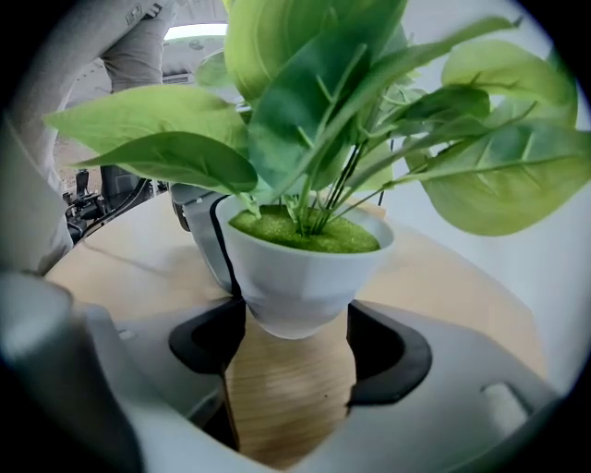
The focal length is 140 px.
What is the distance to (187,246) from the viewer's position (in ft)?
0.608

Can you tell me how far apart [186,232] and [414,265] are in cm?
42.4

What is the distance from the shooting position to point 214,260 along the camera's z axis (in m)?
0.099

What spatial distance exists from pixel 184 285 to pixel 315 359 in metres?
0.146

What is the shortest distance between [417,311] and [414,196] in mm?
532

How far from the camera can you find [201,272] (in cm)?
14.4

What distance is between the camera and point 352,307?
0.091 metres

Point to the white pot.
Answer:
(300, 272)

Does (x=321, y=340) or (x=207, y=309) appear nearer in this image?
(x=207, y=309)

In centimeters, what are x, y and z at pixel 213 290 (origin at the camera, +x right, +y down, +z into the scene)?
(-8.6, 5.9, 12.6)

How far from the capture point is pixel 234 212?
10.0 centimetres

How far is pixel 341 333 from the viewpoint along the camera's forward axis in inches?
4.04

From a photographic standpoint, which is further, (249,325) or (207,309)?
(249,325)

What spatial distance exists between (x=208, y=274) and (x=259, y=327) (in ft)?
0.292

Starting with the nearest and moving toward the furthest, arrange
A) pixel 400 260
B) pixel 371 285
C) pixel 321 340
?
pixel 321 340, pixel 371 285, pixel 400 260

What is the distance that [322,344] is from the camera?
93 mm

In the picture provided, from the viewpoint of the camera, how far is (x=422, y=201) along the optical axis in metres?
0.425

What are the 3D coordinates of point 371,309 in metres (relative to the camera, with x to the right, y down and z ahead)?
(0.051, 0.051, 0.081)
